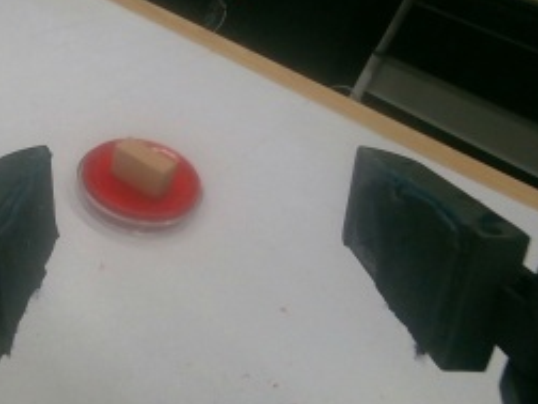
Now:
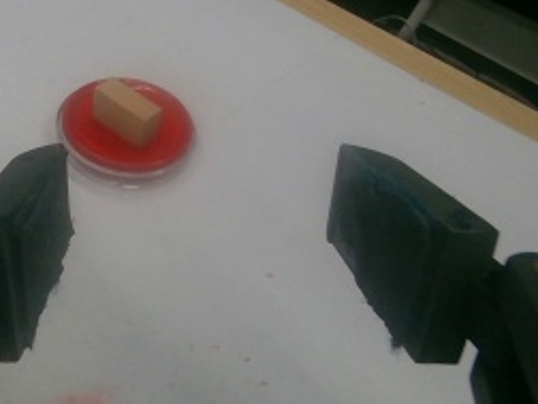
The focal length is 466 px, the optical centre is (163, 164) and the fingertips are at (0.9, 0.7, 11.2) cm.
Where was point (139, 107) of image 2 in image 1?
[157, 162]
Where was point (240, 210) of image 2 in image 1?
[249, 253]
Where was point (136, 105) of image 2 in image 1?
[154, 160]
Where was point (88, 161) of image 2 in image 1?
[110, 211]
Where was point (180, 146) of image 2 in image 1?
[191, 198]
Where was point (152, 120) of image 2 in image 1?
[169, 173]
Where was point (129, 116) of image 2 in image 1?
[147, 170]
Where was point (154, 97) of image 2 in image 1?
[166, 154]
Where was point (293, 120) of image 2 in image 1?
[284, 173]
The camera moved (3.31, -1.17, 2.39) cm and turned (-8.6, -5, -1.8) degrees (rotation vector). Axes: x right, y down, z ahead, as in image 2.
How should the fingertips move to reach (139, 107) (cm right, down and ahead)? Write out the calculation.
Same point in image 1: (157, 162)
Lens distortion: small
Without the rotation = (157, 162) rotated by (8.6, 5, 1.8) degrees = (199, 92)
Disparity in x = 199 − 139 = 60 px
Pixels from centre = 199 − 163 = 36 px
Depth = (focal length × move right − pixels from centre × move ahead) ÷ disparity = (466 × 3.31 − 36 × 2.39) ÷ 60 = (1542.46 − 86.04) ÷ 60 = 1456.42 ÷ 60 = 24.3 cm
Right of the camera = (x − centre x) × depth ÷ focal length = (139 − 163) × 24.3 ÷ 466 = -1.3 cm
Down from the camera = (y − centre y) × depth ÷ focal length = (107 − 164) × 24.3 ÷ 466 = -3.0 cm
Offset = (right, down, depth) − fingertips = (-1.3, -3.0, 24.3) − (0.9, 0.7, 11.2) = (-2.2, -3.7, 13.1) cm
Between the fingers? no
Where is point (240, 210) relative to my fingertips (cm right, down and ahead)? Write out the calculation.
Same point in image 1: (249, 253)
Lens distortion: small
Without the rotation = (249, 253) rotated by (8.6, 5, 1.8) degrees = (288, 186)
Disparity in x = 288 − 240 = 48 px
Pixels from centre = 288 − 163 = 125 px
Depth = (focal length × move right − pixels from centre × move ahead) ÷ disparity = (466 × 3.31 − 125 × 2.39) ÷ 48 = (1542.46 − 298.75) ÷ 48 = 1243.71 ÷ 48 = 25.9 cm
Right of the camera = (x − centre x) × depth ÷ focal length = (240 − 163) × 25.9 ÷ 466 = 4.3 cm
Down from the camera = (y − centre y) × depth ÷ focal length = (210 − 164) × 25.9 ÷ 466 = 2.6 cm
Offset = (right, down, depth) − fingertips = (4.3, 2.6, 25.9) − (0.9, 0.7, 11.2) = (3.4, 1.9, 14.7) cm
Between the fingers? no
